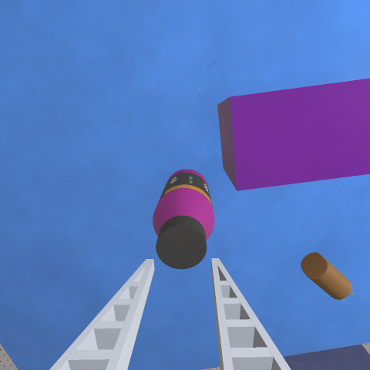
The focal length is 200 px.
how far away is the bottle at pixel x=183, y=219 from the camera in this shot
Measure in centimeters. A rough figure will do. Its depth is about 12 cm.
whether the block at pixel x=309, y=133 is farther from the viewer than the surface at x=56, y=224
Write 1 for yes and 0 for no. 0
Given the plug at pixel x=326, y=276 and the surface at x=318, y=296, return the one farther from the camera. Farther: the surface at x=318, y=296
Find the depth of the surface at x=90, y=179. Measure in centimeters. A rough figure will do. Estimated at 22 cm.
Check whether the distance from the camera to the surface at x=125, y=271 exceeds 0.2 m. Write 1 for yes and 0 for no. 1
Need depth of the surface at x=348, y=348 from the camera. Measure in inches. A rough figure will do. Maybe 52 in.
